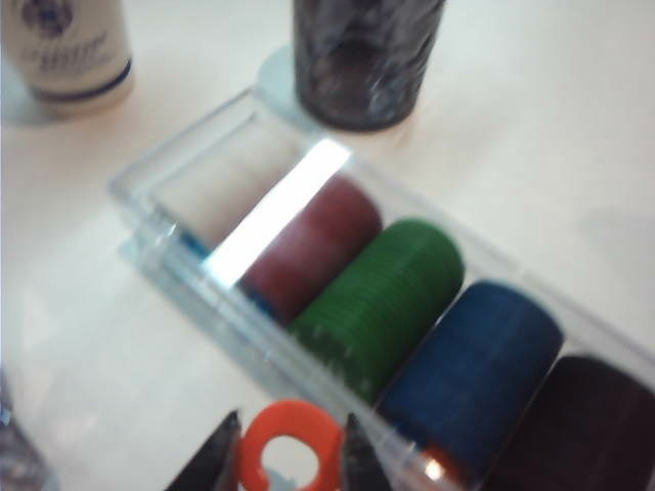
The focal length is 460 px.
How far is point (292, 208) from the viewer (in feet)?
0.565

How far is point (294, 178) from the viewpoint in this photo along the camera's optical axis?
181mm

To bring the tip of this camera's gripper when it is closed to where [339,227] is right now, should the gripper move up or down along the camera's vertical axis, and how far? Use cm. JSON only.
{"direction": "up", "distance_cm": 4.5}

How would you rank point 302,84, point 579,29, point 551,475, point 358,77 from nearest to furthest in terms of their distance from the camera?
1. point 551,475
2. point 358,77
3. point 302,84
4. point 579,29

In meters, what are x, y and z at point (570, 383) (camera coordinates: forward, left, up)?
(0.147, -0.074, -0.043)

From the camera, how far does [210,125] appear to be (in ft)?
0.810

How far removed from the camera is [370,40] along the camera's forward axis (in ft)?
0.678

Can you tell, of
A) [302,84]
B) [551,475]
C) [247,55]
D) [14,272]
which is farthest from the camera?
[247,55]

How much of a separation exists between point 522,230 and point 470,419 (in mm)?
118

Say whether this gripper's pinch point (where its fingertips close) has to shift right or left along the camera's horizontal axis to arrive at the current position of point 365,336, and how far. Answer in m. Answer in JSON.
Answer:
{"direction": "right", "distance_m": 0.019}

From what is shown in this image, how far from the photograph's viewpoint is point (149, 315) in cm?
18.9

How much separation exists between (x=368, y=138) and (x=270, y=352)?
0.443 feet

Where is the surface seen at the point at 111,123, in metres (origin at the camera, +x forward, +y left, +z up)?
(0.244, 0.118, 0.065)

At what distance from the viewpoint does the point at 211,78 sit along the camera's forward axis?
0.269 meters

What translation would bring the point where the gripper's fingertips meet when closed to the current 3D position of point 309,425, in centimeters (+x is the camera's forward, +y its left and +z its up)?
(1.1, -0.3, -0.3)

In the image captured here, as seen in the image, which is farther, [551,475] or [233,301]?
[233,301]

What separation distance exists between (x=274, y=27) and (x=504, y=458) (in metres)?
0.275

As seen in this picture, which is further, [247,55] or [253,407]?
[247,55]

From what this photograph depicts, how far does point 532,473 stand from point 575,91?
0.240 metres

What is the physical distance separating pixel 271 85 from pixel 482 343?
0.192 m

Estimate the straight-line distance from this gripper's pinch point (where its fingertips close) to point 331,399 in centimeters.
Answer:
6.2

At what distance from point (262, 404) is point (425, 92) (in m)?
0.199

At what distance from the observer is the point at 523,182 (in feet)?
0.795

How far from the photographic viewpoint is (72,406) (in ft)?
0.553

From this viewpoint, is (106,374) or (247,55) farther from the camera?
(247,55)

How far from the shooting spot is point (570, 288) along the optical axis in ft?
0.686

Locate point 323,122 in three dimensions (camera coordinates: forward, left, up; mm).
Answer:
(253, 7, 68)
